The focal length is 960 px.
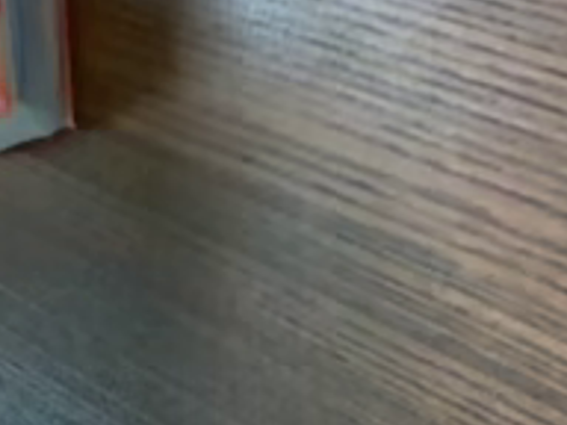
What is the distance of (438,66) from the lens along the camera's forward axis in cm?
18.4

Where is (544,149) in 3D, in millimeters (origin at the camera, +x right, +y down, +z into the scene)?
(44, -10, 175)

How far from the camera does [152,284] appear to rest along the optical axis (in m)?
0.20

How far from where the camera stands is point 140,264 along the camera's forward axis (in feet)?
0.67

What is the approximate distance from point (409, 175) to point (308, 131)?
22mm

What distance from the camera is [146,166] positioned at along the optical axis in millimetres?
208

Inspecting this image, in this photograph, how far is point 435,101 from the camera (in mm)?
184

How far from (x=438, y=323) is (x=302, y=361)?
0.090 ft

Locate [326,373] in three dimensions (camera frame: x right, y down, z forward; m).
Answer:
(0.008, 0.031, 0.186)

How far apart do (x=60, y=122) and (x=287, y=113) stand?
2.10 inches

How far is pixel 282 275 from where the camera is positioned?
0.629ft

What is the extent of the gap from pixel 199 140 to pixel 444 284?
0.196 feet

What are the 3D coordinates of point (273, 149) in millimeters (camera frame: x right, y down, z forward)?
(-3, -12, 196)

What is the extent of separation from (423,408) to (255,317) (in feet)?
0.12

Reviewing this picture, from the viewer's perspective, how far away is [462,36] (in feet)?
0.60

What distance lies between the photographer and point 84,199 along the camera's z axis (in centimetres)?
21.3

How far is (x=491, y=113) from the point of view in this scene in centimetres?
17.9

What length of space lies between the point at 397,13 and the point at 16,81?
75mm
